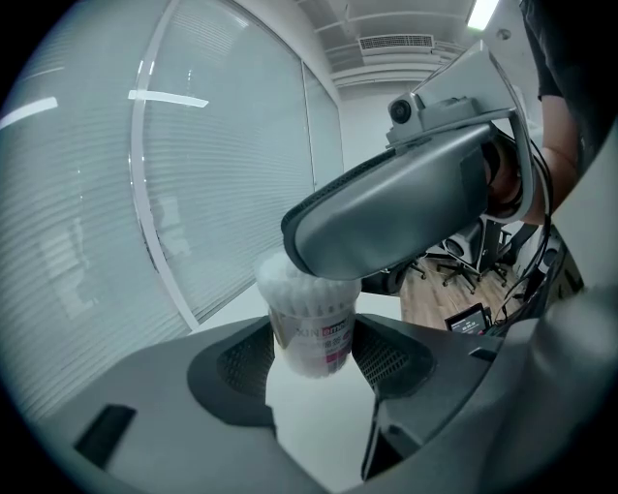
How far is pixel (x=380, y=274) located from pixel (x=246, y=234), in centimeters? The distance is about 103.2 cm.
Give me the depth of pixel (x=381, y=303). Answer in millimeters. It's 444 mm away.
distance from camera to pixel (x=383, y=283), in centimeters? Around 103.2 cm.
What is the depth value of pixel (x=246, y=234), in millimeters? It's roughly 609 mm from the lens.
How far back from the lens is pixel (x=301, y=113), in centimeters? It's roughly 86.0 cm from the lens.
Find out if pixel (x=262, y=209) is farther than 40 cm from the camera yes
